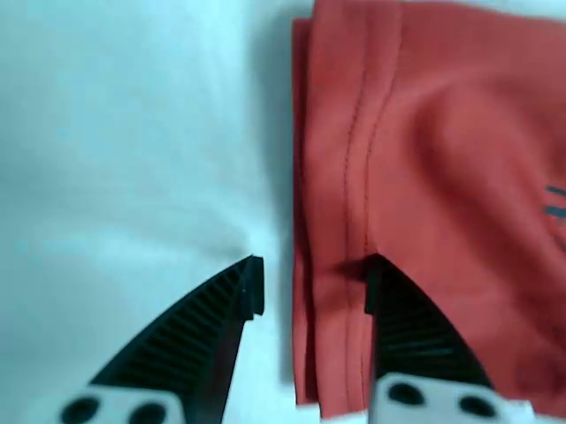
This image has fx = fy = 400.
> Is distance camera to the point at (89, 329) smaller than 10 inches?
yes
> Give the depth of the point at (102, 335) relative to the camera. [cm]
18.3 centimeters
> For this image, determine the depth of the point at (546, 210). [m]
0.136 meters
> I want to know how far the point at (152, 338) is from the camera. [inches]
3.6 inches
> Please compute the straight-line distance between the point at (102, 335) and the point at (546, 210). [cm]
18.5 centimeters
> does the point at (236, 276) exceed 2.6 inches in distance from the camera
yes
